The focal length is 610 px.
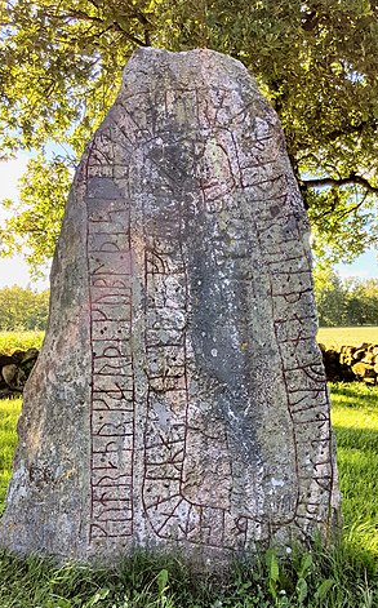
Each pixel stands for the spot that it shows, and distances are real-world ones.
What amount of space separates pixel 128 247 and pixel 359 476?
11.0 ft

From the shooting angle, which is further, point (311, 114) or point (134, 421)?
point (311, 114)

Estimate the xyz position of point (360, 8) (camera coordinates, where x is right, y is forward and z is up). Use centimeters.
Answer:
(177, 651, 305)

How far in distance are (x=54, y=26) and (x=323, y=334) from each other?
45.7ft

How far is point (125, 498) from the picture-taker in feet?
11.1

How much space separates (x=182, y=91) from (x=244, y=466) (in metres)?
2.26

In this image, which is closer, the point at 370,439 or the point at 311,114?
the point at 370,439

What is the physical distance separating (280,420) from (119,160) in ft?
5.89

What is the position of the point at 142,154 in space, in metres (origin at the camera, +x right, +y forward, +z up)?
(-0.28, 3.70, 0.89)

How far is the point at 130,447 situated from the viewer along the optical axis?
3.43 meters

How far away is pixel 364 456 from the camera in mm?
6323

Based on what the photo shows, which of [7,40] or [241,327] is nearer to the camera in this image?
[241,327]

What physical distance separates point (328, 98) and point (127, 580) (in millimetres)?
7710

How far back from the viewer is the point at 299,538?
11.3 ft

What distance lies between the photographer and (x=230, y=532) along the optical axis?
11.2 feet

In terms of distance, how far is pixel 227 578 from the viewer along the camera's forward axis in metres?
3.35

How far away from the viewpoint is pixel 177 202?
144 inches

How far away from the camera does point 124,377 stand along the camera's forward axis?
11.5 feet

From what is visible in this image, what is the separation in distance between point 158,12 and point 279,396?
6.00m

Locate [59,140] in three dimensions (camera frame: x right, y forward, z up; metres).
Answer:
(-2.74, 13.20, 3.47)

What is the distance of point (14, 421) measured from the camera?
759 centimetres

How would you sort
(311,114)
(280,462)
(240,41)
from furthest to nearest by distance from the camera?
(311,114) > (240,41) > (280,462)

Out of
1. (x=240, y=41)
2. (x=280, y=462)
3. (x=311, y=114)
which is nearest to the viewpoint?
(x=280, y=462)
